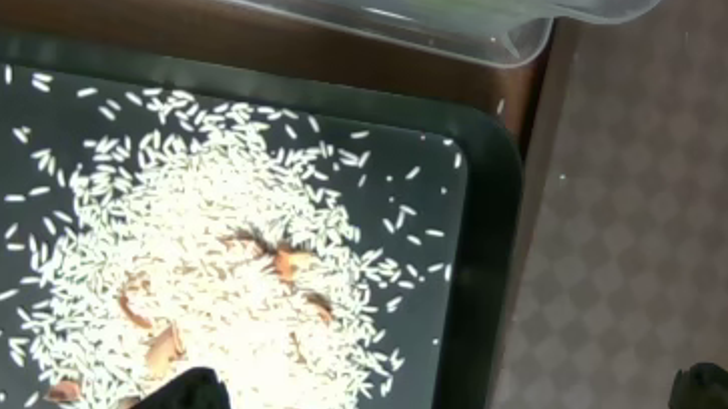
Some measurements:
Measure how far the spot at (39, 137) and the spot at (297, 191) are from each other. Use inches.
roughly 3.6 in
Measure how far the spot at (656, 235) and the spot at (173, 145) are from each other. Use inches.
roughly 7.8 in
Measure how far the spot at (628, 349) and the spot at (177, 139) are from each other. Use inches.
roughly 7.9 in
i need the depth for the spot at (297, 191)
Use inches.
10.0 in, roughly.
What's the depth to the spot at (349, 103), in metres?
The spot at (349, 103) sits about 0.244 m away.
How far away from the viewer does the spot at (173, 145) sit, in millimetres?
Its depth is about 248 mm.
